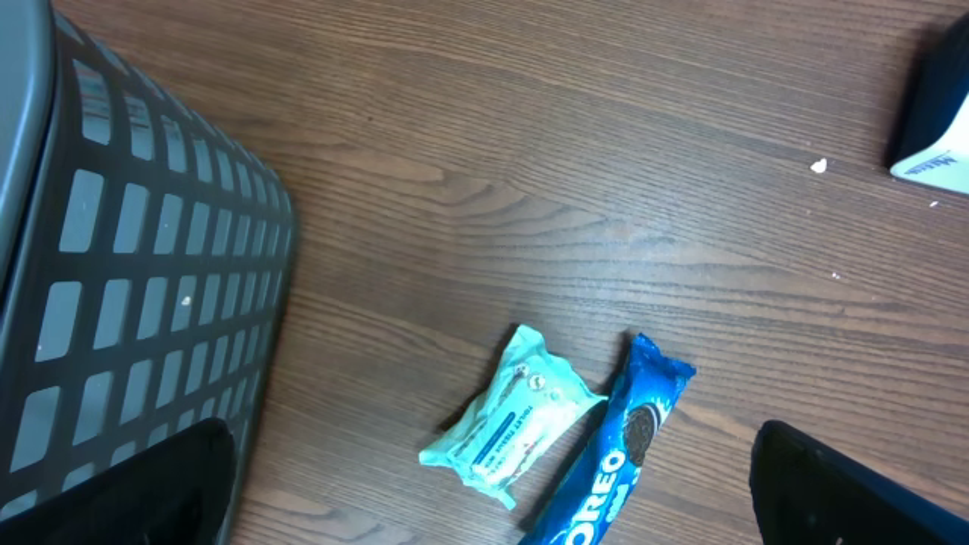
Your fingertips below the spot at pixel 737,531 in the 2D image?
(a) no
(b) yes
a
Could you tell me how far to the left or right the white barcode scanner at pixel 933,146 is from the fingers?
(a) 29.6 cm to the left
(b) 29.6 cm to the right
b
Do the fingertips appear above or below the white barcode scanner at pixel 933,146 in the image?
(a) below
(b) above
a
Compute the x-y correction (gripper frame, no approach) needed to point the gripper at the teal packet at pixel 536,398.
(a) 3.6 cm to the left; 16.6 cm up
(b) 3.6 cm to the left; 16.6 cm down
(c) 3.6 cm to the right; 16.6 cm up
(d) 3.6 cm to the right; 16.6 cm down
d
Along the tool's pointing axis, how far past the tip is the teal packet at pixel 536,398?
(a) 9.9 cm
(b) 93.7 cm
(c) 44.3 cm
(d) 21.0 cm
d
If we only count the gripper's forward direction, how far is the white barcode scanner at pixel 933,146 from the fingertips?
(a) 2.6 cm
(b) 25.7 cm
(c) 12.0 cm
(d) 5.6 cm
b
